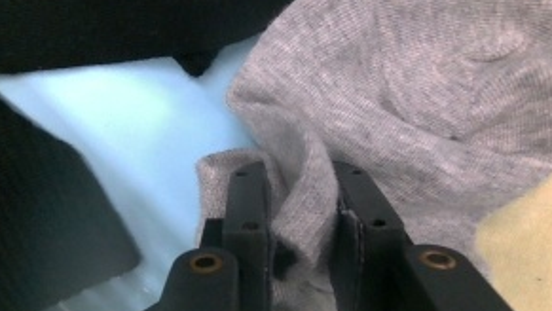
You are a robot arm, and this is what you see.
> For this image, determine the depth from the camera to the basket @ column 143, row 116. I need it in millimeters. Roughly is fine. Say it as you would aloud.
One hundred twenty-one millimetres.
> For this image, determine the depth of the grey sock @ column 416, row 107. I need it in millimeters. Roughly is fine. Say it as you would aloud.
Ninety-four millimetres.
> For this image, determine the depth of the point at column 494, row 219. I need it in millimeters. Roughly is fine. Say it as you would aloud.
Ninety-nine millimetres.
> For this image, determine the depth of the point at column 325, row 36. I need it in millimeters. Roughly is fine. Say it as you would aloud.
Ninety-one millimetres.
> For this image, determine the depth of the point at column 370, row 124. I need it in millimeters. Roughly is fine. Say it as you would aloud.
Ninety-two millimetres.
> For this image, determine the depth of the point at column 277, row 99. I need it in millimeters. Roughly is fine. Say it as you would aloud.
Ninety-three millimetres.
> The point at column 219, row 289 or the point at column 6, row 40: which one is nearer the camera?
The point at column 219, row 289.
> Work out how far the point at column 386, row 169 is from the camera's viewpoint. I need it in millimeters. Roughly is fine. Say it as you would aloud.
Ninety-two millimetres.
